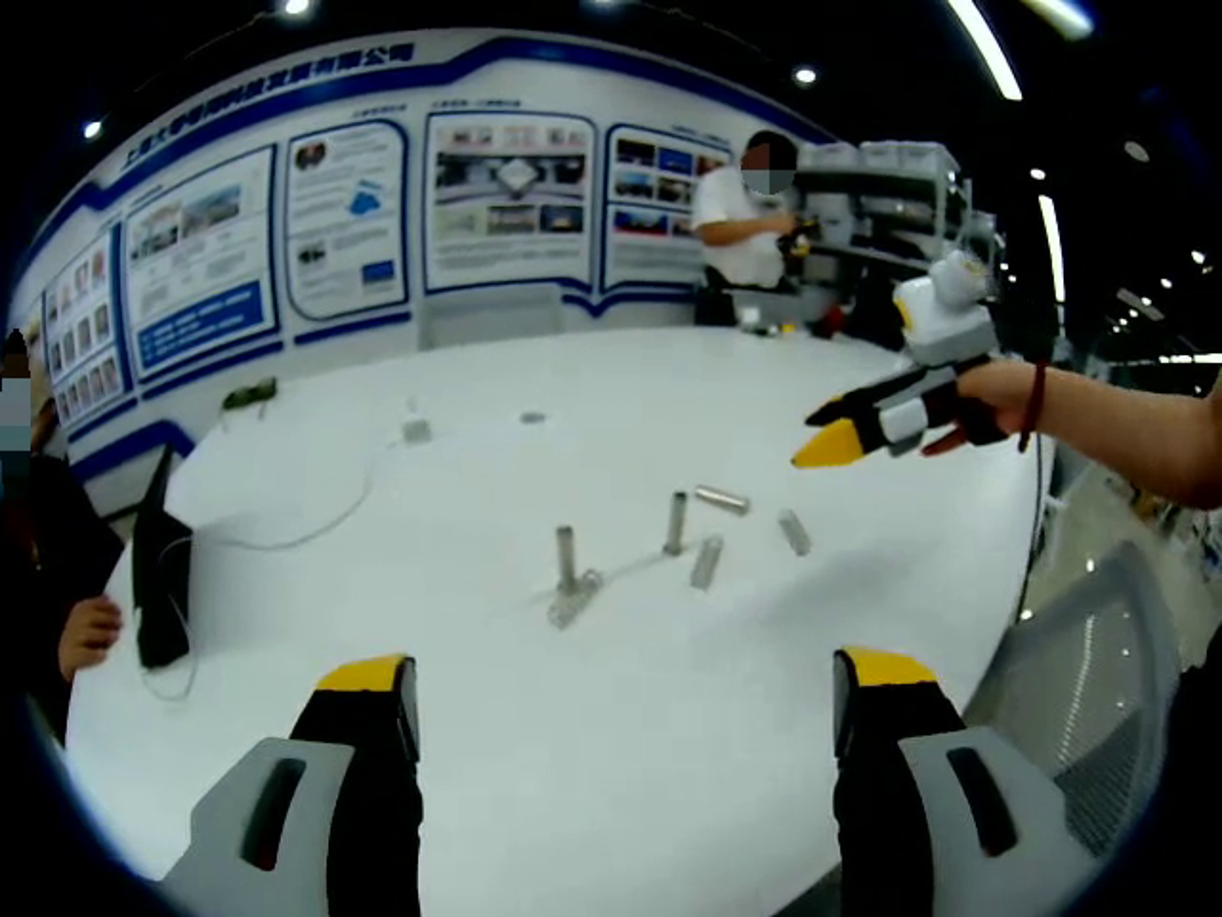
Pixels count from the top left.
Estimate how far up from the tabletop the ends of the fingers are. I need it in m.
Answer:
0.123 m.
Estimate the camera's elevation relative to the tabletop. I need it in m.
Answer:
0.231 m.
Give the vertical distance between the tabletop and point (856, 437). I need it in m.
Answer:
0.134 m.
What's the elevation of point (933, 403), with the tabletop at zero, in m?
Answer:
0.172 m.
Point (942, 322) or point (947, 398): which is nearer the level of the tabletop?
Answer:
Point (947, 398).
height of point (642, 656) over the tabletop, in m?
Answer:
0.000 m.
